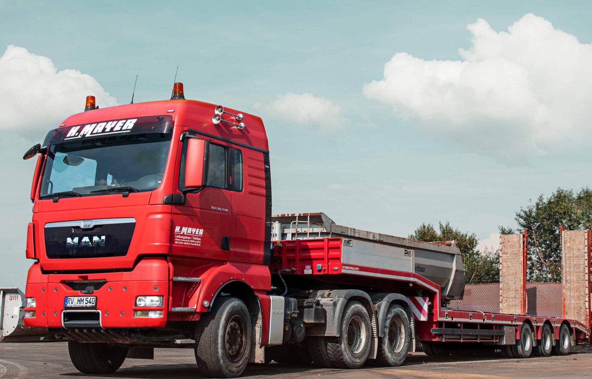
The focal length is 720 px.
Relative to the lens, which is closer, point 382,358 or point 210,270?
point 210,270

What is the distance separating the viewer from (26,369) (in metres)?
11.7

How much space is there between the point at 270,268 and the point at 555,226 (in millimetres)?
41117

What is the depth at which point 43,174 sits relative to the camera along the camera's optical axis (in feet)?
33.0

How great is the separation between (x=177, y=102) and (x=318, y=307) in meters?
4.21

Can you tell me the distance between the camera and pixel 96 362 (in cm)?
1090

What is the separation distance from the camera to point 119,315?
9.01 meters

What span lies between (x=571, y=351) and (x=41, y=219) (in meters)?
16.7

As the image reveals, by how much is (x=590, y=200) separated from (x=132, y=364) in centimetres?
4307

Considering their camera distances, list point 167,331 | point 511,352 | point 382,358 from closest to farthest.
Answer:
point 167,331 < point 382,358 < point 511,352

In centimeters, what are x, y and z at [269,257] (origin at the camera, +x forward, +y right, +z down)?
(1089, -41, 104)

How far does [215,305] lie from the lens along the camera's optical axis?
9720 millimetres

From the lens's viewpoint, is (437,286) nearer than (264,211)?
No

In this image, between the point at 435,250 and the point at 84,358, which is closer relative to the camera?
the point at 84,358

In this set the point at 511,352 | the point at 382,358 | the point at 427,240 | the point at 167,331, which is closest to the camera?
the point at 167,331

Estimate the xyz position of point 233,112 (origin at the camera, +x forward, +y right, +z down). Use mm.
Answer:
(10726, -934, -1149)

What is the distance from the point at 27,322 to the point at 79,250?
1331 millimetres

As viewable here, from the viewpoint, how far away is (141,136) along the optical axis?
9.64 metres

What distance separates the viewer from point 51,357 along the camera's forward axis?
14644 millimetres

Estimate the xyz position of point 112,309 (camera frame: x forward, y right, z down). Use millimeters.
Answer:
(9078, -2321, 1518)

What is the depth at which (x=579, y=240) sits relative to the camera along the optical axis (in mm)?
22251

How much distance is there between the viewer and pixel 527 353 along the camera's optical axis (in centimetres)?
1811

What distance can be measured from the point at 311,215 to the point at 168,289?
165 inches
